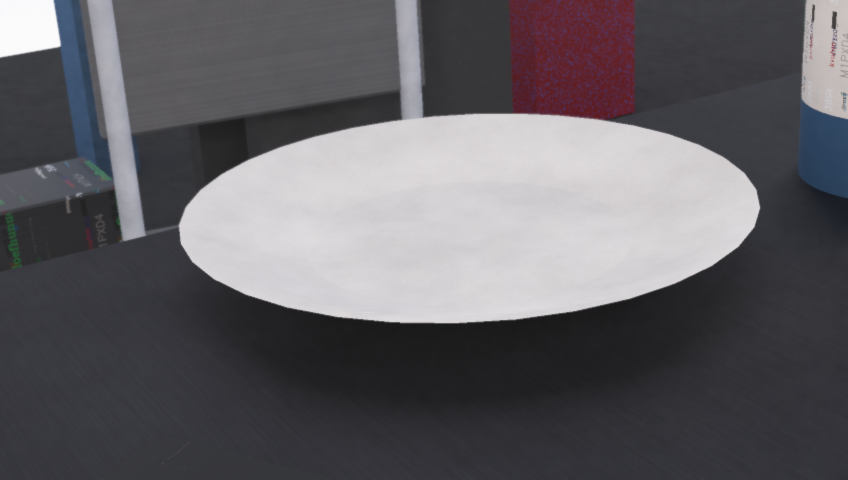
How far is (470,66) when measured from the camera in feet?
6.30

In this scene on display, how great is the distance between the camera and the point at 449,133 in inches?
29.33

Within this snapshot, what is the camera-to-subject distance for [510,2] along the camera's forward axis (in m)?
3.42

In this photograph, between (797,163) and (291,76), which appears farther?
(291,76)

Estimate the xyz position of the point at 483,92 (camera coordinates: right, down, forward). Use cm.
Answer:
(8.4, -20.8, 194.6)

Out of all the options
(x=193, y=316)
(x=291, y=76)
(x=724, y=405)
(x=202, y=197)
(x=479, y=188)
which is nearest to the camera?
(x=724, y=405)

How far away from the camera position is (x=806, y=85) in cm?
68.2

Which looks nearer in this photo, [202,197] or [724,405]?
[724,405]

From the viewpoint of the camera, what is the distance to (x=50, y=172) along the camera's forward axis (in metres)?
2.27

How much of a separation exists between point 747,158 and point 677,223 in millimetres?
126

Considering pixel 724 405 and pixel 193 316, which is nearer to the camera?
pixel 724 405

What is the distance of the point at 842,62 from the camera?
25.69 inches

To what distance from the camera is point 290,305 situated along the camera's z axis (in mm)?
537

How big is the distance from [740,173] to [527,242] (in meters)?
0.11

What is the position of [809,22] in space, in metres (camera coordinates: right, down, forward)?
(0.188, -0.106, 0.671)

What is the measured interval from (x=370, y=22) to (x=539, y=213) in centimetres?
111.3

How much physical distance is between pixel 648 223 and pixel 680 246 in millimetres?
44

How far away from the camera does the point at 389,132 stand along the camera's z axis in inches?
29.32

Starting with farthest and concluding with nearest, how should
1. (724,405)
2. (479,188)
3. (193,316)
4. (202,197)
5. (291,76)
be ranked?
(291,76) > (479,188) > (202,197) > (193,316) > (724,405)

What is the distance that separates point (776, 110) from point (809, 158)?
0.13 metres

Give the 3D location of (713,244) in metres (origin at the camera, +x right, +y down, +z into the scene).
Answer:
(0.122, 0.002, 0.580)

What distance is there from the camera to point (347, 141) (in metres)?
0.73
